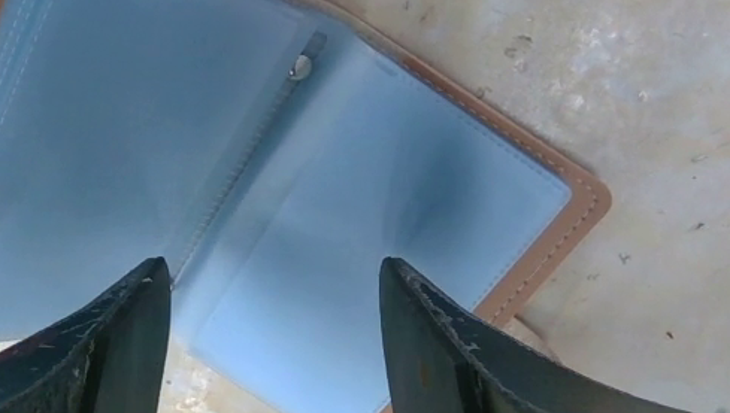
direct distance the holder at (106, 131)–the spot at pixel (60, 355) (cm): 4.9
distance the spot at pixel (418, 330) to the spot at pixel (393, 43) (cm): 7.0
the spot at pixel (524, 261) to the spot at pixel (624, 48) dist (cm): 5.3
